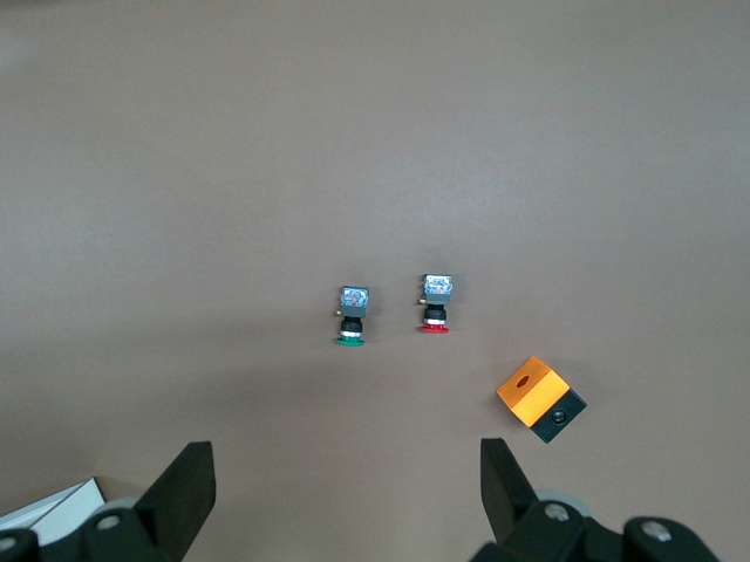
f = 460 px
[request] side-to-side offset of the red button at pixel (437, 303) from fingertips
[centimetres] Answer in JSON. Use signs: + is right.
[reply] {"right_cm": 9.4}
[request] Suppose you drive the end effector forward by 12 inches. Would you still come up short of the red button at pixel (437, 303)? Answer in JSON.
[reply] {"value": true}
